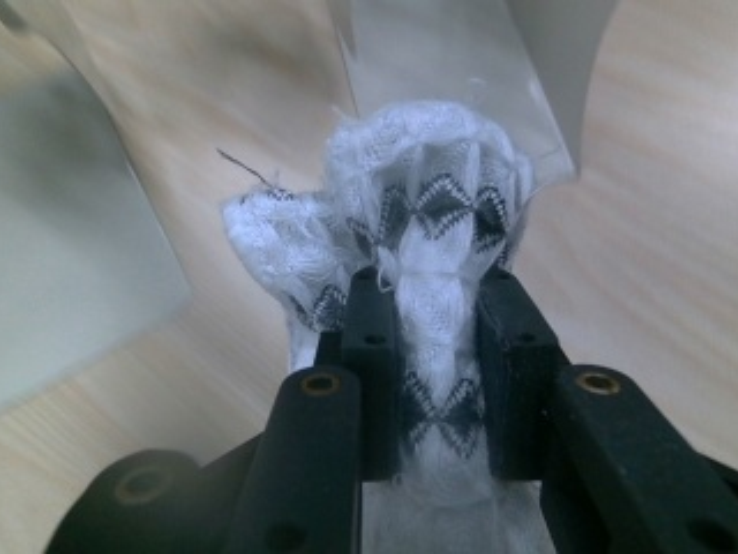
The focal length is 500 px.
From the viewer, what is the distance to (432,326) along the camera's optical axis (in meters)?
0.092

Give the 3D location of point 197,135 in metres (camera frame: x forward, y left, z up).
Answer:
(0.221, 0.075, 0.062)

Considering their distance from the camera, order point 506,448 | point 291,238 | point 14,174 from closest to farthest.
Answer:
1. point 506,448
2. point 291,238
3. point 14,174

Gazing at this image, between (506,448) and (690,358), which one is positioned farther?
(690,358)

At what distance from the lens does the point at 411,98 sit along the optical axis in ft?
0.737

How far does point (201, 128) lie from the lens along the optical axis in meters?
0.223

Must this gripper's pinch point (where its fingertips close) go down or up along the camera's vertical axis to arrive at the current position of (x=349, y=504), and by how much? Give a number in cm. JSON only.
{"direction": "down", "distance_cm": 1.7}

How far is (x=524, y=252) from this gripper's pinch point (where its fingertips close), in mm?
99

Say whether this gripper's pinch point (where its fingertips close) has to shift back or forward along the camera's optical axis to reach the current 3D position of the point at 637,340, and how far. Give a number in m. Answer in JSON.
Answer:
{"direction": "forward", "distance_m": 0.071}

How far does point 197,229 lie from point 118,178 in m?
0.044

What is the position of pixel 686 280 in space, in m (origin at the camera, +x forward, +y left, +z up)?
(0.191, -0.124, -0.001)

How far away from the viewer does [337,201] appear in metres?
0.114

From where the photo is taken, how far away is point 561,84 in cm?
22.5

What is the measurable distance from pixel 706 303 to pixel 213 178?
20.4 cm

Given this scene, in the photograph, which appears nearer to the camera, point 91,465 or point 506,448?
point 506,448

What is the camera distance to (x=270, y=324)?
0.190 metres

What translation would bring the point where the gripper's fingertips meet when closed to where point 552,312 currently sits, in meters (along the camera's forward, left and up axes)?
(0.076, -0.057, -0.007)

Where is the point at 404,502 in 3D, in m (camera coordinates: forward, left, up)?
(0.086, -0.006, -0.039)

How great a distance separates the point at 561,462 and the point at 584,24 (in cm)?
23.6

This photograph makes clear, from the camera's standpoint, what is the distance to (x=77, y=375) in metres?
0.185

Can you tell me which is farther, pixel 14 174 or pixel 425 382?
pixel 14 174

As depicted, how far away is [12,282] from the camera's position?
19.9cm

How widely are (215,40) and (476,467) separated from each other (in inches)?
9.13

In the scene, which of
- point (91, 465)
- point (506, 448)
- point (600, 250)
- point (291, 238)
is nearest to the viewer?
point (506, 448)

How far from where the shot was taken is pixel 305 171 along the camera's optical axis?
8.38 inches

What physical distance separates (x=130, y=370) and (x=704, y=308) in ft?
0.710

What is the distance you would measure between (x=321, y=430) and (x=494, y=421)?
3.4cm
